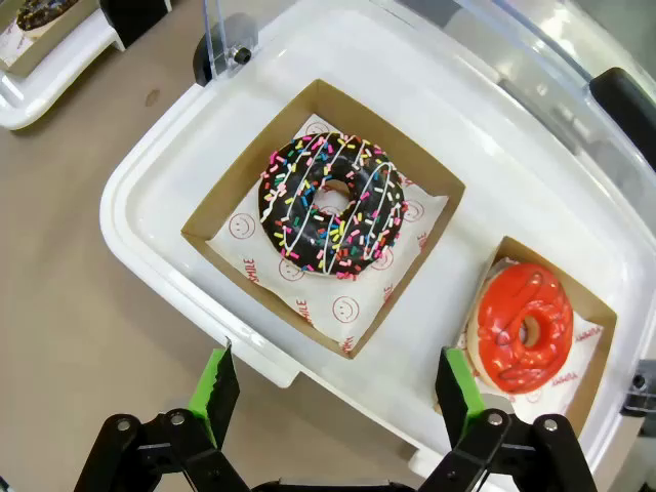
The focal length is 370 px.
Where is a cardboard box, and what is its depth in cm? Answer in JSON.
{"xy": [320, 97], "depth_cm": 24.5}
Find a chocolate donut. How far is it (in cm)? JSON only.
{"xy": [324, 243], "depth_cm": 21.5}
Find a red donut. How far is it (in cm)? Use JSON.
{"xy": [520, 328], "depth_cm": 23.1}
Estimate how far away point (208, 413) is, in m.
0.101
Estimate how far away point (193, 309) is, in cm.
21.2
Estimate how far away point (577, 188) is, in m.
0.294
